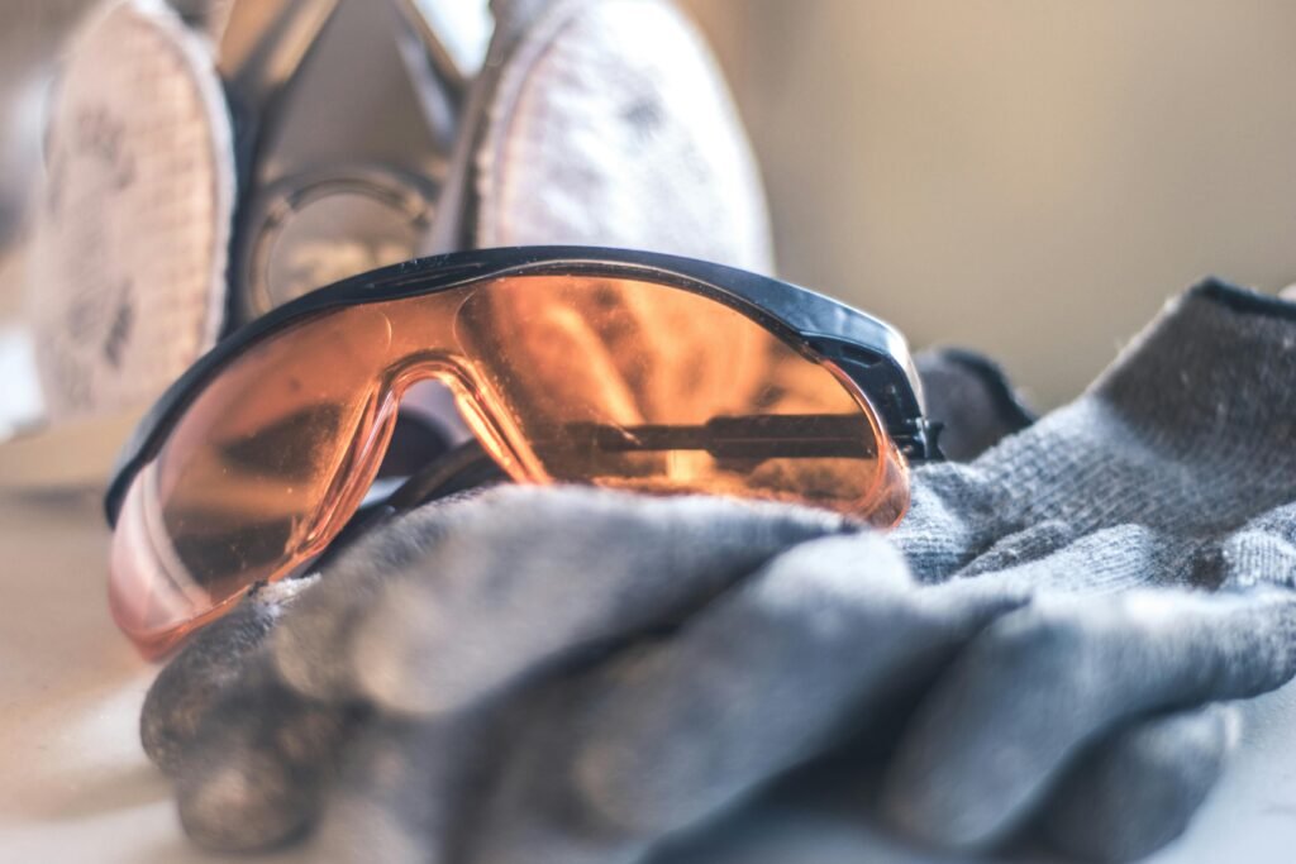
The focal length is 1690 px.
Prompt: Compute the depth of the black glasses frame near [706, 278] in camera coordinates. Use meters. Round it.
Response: 0.29 m.

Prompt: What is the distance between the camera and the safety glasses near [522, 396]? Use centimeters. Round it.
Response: 31 cm or so.

